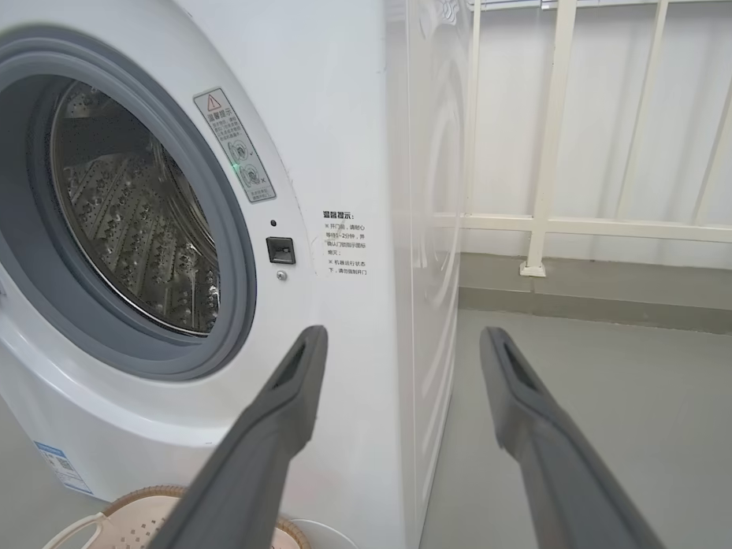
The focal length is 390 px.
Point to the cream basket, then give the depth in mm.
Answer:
[148, 506], 481 mm

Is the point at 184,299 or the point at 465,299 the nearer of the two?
the point at 184,299

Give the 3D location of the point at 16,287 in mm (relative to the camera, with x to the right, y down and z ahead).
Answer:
(-404, 14, 452)

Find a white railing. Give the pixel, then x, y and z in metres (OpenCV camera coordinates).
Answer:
(636, 228), at (0.706, -0.120, 0.965)

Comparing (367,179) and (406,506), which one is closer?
(367,179)

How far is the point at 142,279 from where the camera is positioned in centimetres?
59.7

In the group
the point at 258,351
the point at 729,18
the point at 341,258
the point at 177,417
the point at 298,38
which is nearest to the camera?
the point at 298,38

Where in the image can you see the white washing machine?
(352, 134)

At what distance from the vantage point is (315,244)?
27.5 centimetres

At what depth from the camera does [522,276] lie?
1.088 meters

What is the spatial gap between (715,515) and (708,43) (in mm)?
1013

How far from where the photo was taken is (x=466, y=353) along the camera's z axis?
2.929 ft

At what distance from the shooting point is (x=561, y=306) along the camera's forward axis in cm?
101.5

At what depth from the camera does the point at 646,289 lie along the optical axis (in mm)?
995

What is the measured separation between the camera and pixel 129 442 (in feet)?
1.563

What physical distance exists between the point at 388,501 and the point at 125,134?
0.607 meters

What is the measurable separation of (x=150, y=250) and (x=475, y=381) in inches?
25.80

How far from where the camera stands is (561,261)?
118.9 cm

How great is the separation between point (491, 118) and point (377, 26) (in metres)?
0.954

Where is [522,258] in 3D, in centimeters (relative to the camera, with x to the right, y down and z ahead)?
(48.2, -4.9, 117.1)
